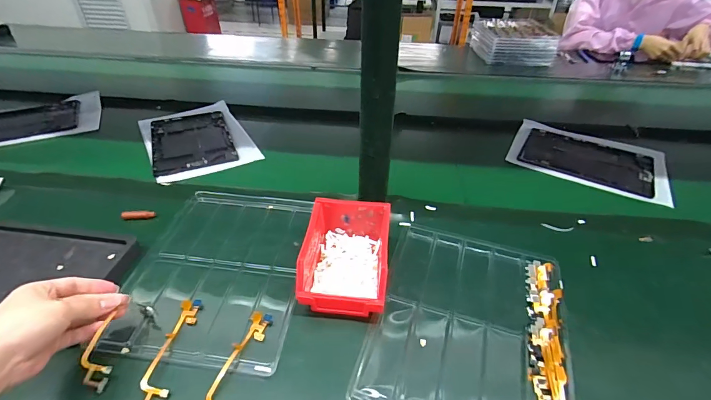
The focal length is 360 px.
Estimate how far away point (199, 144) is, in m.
0.758
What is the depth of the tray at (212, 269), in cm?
49.3
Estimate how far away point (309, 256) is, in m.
0.432
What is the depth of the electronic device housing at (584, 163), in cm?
73.4
